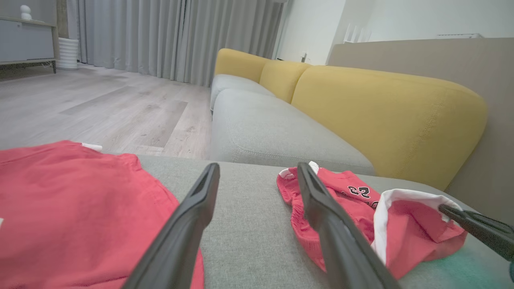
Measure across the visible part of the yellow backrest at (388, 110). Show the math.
Physical size ~ 41.1 cm
Edges: (375, 171), (397, 73)
Size in the image = sqrt((397 - 375)**2 + (171 - 73)**2) = 100 px
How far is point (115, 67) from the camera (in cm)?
295.5
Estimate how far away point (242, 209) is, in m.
0.257
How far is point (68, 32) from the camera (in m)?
2.287
